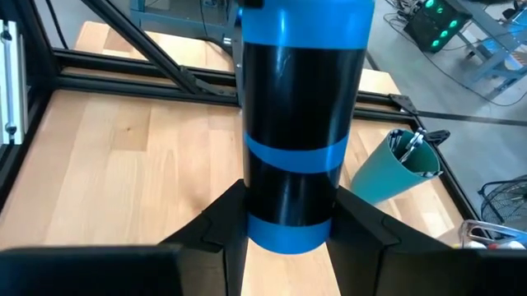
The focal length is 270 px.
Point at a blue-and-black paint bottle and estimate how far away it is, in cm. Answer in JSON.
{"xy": [300, 115], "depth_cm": 7.0}
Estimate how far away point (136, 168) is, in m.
0.377
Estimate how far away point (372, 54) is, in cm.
265.8
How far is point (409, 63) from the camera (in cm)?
279.2
